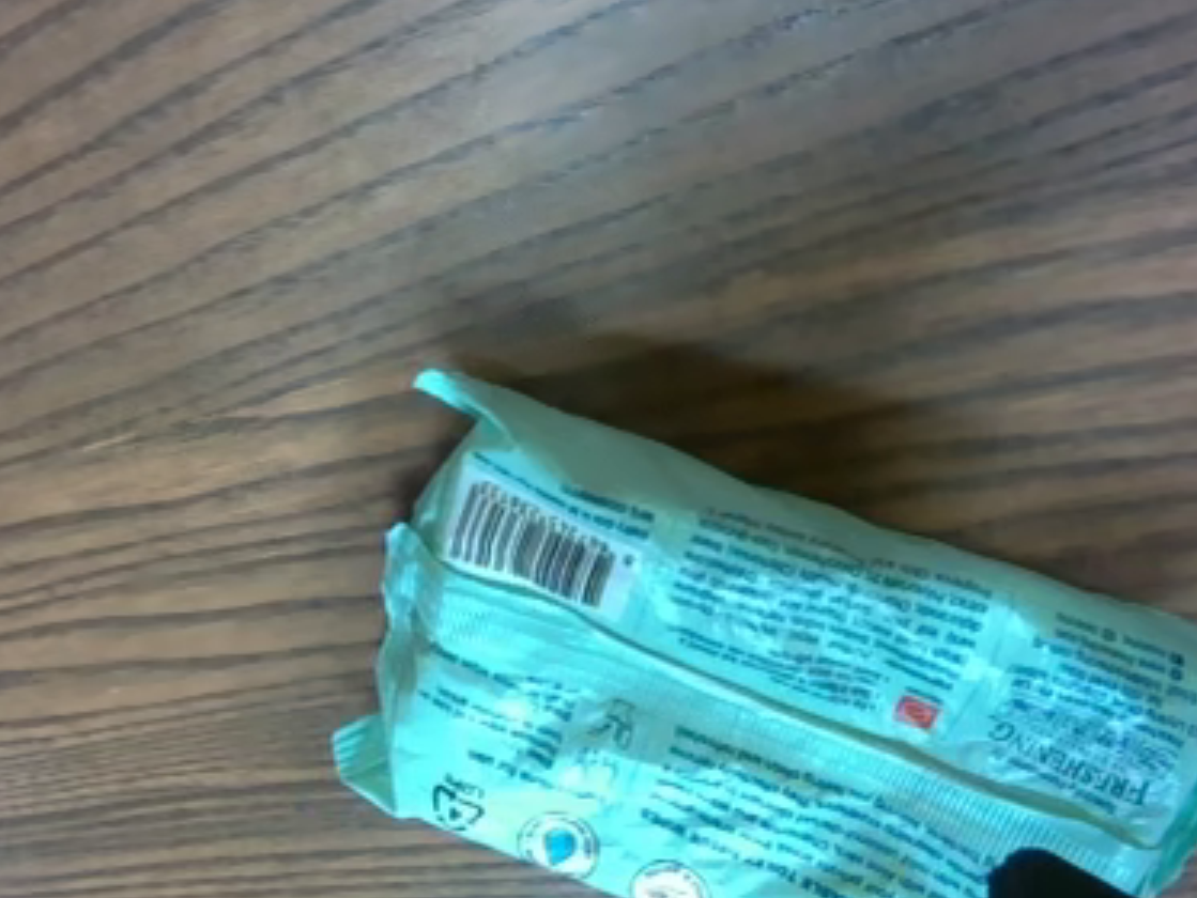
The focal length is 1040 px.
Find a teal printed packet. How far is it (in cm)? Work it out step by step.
Pixel: (746, 703)
Edges: (385, 589), (1184, 859)
Span in the image = √((1184 − 385)² + (859 − 589)²) = 843 px
Real span ≈ 11.9 cm
Depth = focal length × real span ÷ span in the image = 1040 × 11.9 ÷ 843 = 14.7 cm
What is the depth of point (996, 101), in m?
0.14
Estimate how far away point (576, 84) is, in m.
0.15
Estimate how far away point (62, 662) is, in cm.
20.9
